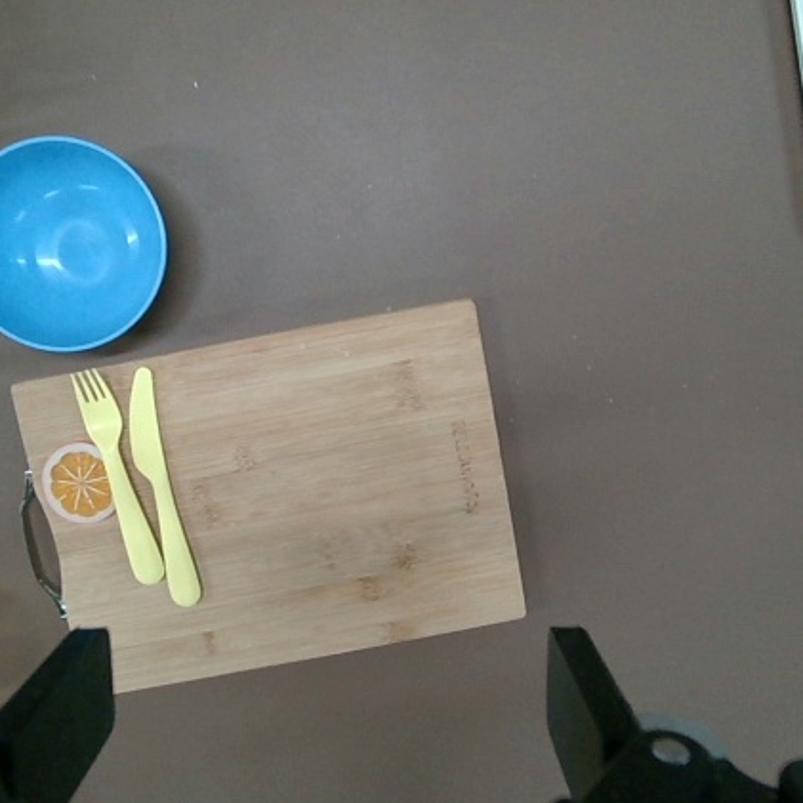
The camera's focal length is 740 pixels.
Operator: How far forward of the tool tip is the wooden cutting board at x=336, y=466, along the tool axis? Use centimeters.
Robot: 35.8 centimeters.
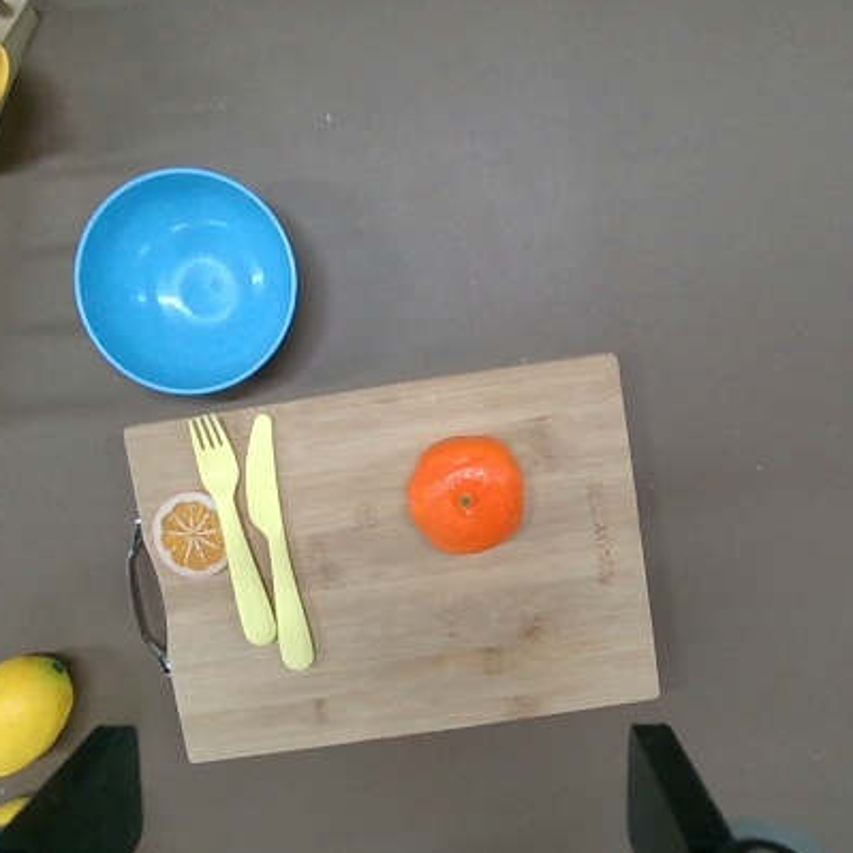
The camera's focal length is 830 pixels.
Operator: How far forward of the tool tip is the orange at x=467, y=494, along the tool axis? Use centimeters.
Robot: 32.7 centimeters.
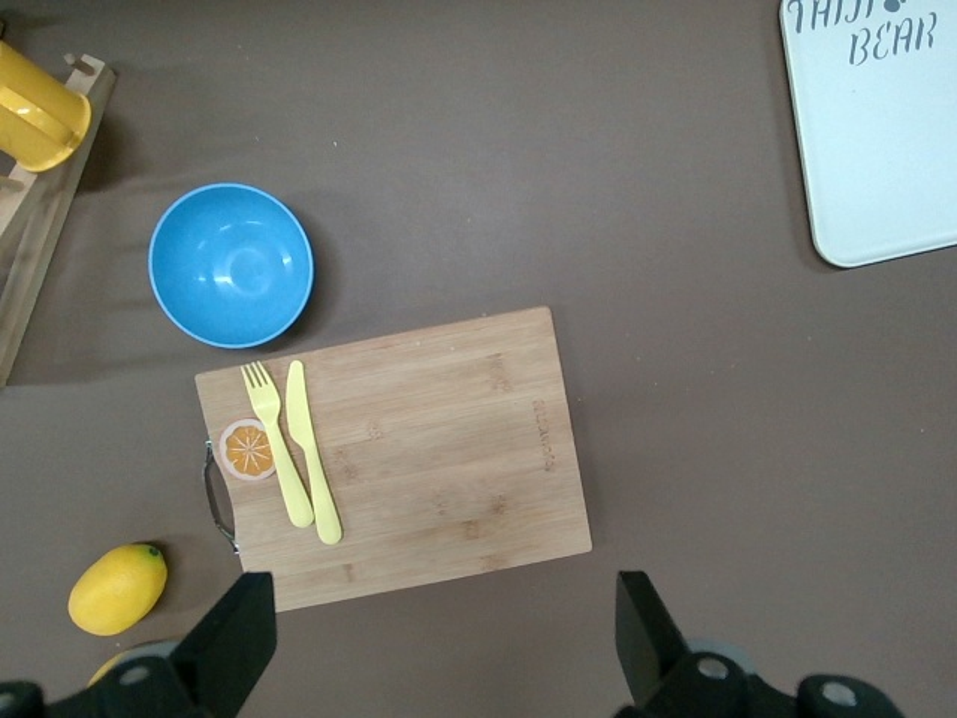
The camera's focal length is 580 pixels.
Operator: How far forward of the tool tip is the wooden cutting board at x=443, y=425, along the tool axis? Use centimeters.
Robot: 37.1 centimeters.
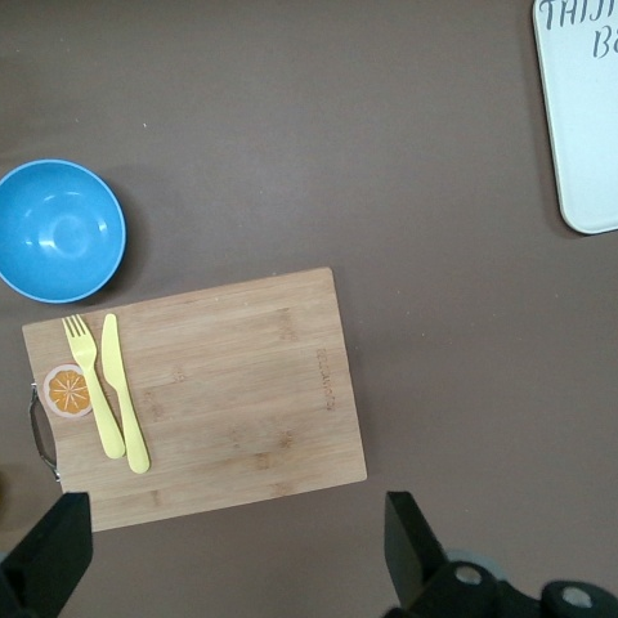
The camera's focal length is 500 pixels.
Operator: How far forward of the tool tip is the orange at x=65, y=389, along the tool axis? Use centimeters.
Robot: 35.5 centimeters.
